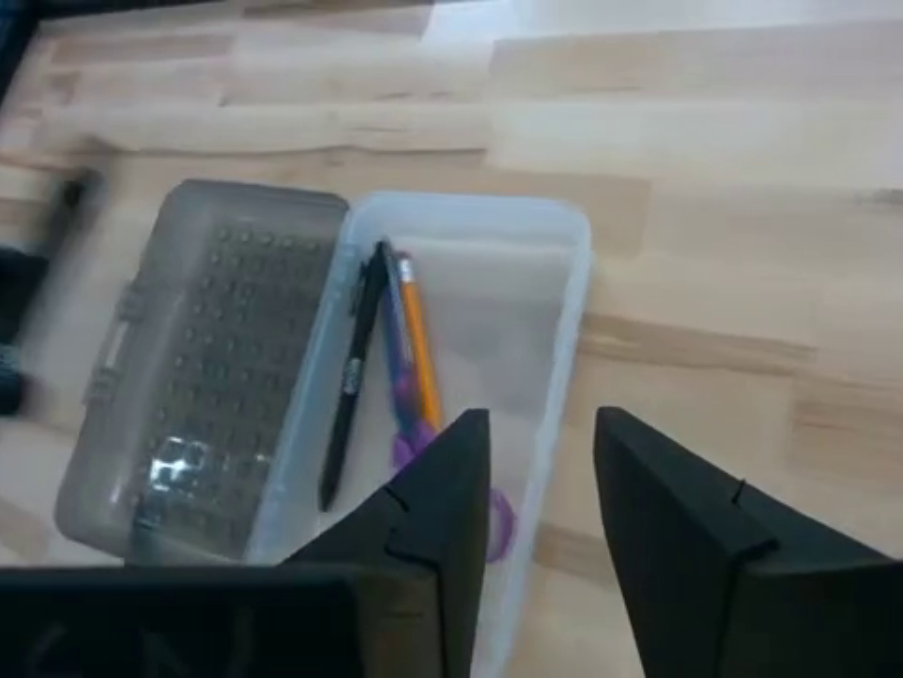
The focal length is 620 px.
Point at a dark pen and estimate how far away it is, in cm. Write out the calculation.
Position in the image: (377, 266)
Opposite edges: (320, 509), (382, 245)
Size in the image = √((382 − 320)² + (509 − 245)²) = 271 px
Physical size ≈ 14.8 cm
Distance = focal length × physical size ÷ size in the image = 620 × 14.8 ÷ 271 = 33.9 cm
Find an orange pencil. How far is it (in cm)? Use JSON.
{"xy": [422, 360], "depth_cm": 32.2}
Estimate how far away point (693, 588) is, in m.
0.069
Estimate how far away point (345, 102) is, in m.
0.407
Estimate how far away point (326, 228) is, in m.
0.380
